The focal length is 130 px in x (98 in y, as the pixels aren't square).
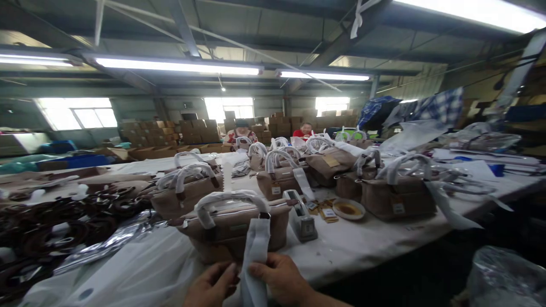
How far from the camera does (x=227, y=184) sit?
293mm

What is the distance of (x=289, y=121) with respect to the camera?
716.5 cm

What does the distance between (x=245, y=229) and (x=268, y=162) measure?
1.323 feet

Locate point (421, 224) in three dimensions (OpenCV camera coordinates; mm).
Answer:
(544, 337, 475)

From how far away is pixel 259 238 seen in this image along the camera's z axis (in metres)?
0.30

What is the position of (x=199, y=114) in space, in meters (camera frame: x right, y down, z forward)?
(-3.662, -2.722, 6.833)

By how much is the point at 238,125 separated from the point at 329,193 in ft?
5.15

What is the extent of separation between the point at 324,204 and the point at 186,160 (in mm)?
927

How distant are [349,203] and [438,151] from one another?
139.0 cm

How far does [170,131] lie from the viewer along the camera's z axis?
252.77 inches

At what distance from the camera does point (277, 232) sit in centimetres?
37.1

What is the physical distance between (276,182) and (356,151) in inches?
16.38

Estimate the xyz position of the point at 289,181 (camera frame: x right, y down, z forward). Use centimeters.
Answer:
(9.3, 18.5, 66.6)

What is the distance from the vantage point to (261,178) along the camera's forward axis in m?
0.65

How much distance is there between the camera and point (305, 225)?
0.42 m

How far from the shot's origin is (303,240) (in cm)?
43.0

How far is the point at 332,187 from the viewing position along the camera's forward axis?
2.505 ft
